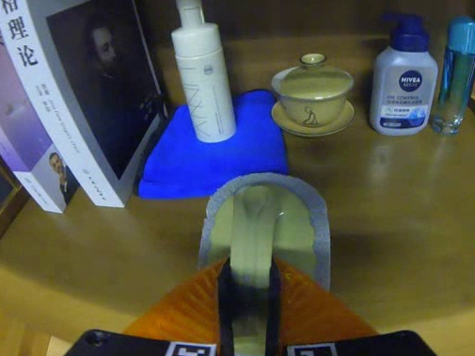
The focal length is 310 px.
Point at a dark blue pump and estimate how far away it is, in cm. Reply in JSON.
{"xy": [408, 35], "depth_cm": 23.5}
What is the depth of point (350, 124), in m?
0.33
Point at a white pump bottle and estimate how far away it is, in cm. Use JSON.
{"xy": [200, 66], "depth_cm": 25.2}
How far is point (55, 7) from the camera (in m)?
0.16
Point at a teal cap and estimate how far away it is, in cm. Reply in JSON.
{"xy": [467, 36], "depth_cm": 21.8}
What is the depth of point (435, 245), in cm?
19.0
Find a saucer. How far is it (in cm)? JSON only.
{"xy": [292, 123], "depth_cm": 31.2}
